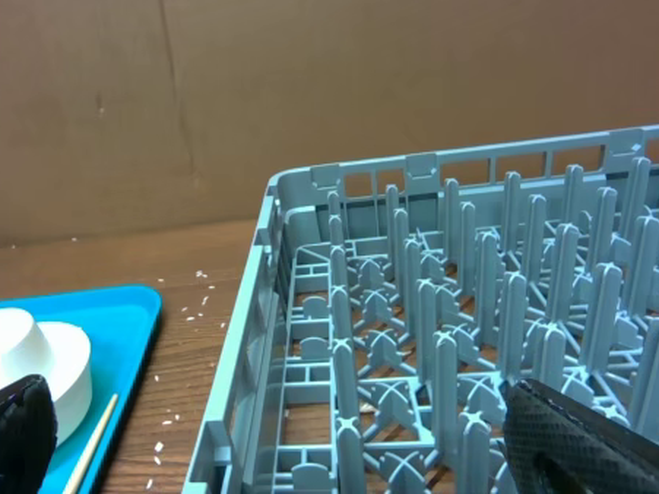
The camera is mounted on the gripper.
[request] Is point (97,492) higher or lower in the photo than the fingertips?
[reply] Lower.
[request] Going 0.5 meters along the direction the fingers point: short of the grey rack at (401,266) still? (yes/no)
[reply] No.
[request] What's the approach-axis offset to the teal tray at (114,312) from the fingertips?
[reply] 32.5 centimeters.
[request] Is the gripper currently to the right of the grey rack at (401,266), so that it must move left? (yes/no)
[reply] No.
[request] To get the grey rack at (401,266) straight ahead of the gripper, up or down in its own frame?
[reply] Down.
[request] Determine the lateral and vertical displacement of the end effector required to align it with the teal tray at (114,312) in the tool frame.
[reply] Left: 16.6 centimeters and down: 20.3 centimeters.
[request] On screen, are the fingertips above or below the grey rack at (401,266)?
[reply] Below.
